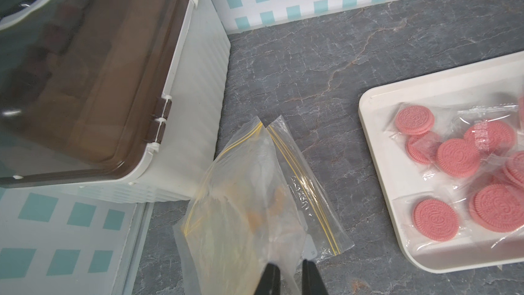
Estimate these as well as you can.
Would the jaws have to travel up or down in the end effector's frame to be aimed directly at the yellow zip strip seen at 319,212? down
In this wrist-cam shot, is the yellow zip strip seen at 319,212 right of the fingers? yes
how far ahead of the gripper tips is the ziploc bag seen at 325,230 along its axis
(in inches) approx. 5 inches
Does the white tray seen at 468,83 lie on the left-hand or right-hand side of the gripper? right
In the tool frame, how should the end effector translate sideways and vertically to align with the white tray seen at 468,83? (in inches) right: 10 inches and up: 2 inches
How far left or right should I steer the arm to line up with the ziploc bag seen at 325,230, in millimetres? right: 47 millimetres
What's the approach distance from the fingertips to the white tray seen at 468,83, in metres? approx. 0.24 metres
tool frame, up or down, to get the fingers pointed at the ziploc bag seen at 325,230 down
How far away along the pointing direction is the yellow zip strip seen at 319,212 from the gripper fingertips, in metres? approx. 0.15 metres
